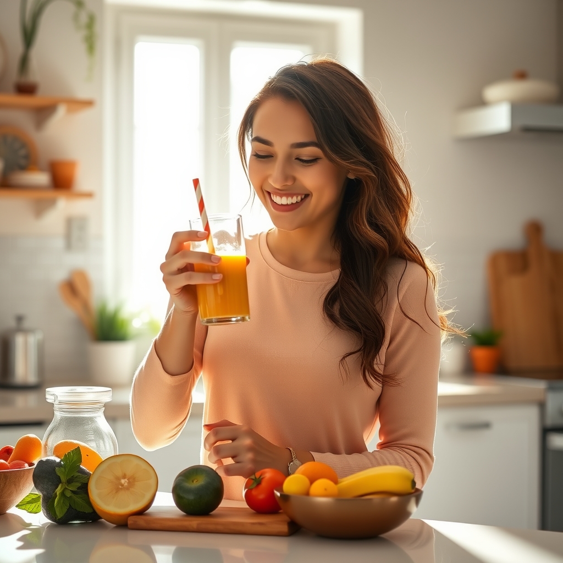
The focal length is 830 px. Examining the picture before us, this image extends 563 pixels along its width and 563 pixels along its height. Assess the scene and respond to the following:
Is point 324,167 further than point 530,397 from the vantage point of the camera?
No

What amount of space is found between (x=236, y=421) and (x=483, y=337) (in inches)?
91.9

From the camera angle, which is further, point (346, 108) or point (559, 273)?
point (559, 273)

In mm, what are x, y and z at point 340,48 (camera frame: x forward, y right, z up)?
(3916, 277, 1105)

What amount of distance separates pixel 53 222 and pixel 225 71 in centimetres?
108

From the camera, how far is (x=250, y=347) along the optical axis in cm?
170

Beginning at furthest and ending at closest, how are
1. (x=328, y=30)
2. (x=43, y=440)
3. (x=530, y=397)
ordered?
(x=328, y=30) > (x=530, y=397) > (x=43, y=440)

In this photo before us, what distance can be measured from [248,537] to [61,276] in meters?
2.32

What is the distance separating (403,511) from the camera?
3.91ft

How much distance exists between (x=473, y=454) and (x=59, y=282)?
5.90ft

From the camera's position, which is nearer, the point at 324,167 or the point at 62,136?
the point at 324,167

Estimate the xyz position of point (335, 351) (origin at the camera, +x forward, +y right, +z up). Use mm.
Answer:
(1688, 109, -142)

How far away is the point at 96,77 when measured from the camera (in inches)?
132

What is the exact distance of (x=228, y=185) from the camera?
384 cm

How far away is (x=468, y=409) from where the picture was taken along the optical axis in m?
3.22

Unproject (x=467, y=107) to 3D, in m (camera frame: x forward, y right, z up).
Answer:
(3.91, 0.88, 0.82)

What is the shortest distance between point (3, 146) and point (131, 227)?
0.68m

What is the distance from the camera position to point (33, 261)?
3330 millimetres

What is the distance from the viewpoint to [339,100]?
1.65 meters

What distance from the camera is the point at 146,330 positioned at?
3521mm

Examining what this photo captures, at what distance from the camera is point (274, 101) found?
5.51 ft

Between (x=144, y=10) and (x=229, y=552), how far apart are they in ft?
9.82

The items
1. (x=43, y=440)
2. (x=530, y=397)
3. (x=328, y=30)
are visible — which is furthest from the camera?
(x=328, y=30)
